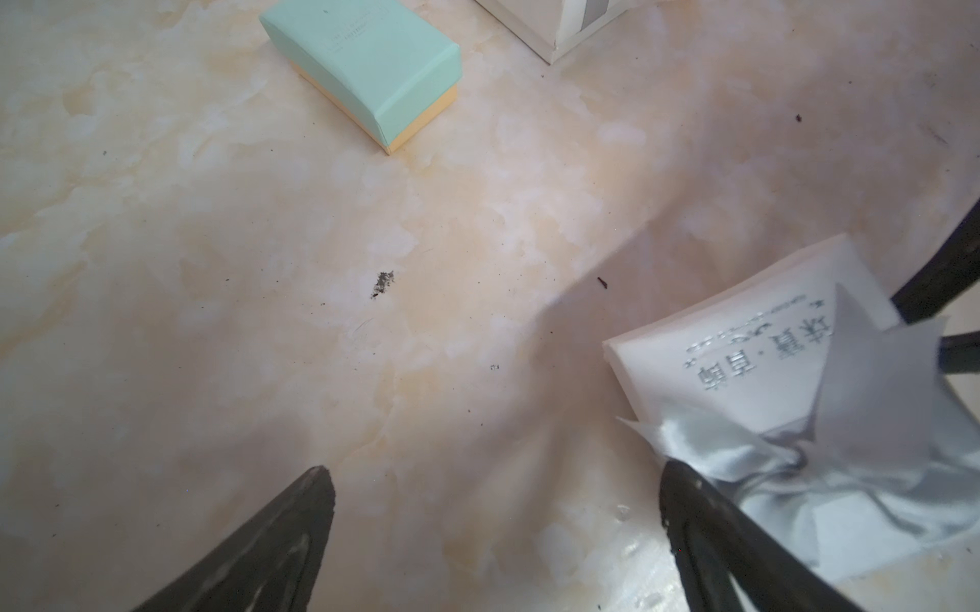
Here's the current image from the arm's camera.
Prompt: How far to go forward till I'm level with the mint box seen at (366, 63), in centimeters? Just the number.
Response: 11.2

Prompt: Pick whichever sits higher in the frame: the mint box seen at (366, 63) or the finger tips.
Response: The mint box seen at (366, 63)

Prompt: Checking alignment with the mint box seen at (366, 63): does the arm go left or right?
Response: left

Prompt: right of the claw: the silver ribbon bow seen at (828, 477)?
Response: Yes

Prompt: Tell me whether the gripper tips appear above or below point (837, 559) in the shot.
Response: Above

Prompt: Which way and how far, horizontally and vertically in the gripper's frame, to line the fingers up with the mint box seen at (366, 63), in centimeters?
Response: 5.6 left and 10.4 up

